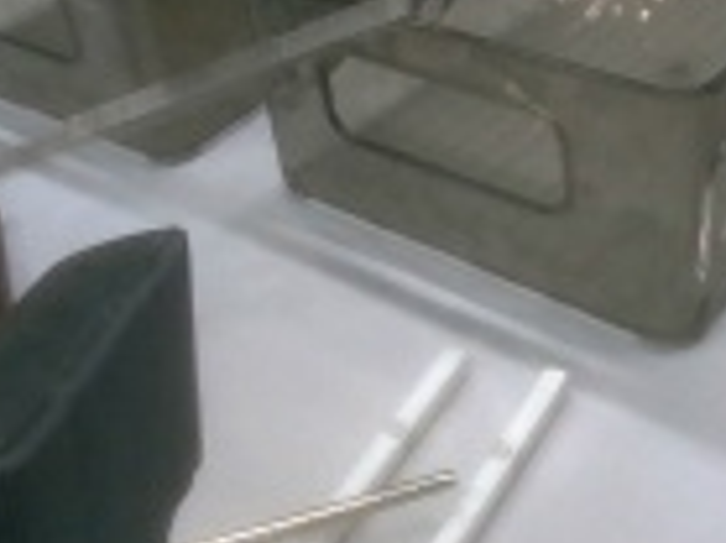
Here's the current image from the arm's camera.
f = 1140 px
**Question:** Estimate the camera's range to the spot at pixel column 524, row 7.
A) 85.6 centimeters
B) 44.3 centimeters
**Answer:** B

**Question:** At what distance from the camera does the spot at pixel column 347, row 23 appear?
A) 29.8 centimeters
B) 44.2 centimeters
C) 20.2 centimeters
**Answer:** A

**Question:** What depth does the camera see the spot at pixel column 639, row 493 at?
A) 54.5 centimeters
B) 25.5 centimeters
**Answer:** B

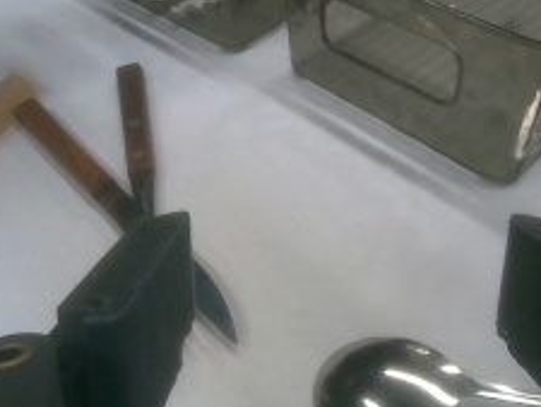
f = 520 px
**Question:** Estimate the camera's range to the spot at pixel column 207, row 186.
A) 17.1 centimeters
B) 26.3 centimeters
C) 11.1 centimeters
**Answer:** B

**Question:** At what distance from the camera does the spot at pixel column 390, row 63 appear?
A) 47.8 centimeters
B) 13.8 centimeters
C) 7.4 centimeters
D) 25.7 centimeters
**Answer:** D

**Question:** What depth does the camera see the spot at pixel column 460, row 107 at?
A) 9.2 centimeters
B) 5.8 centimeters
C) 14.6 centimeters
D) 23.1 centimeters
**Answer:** D

